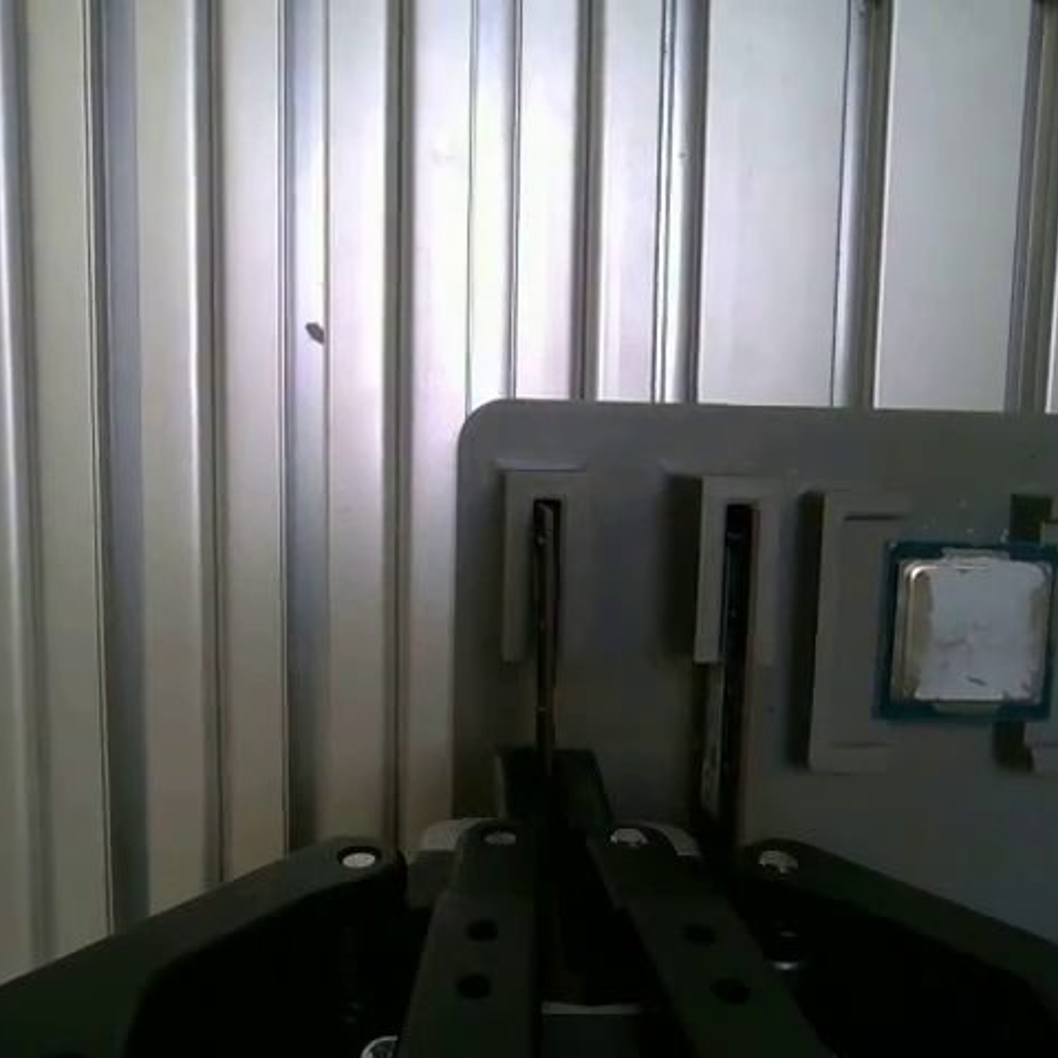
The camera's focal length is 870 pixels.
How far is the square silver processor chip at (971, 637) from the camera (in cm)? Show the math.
Physical size ≈ 3.3 cm
Edges: (966, 711), (978, 551)
Size in the image = √((978 − 966)² + (711 − 551)²) = 160 px
Depth = focal length × physical size / size in the image = 870 × 3.3 / 160 = 17.9 cm
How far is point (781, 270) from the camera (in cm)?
18.6
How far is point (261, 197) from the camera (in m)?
0.182
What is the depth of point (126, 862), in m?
0.194
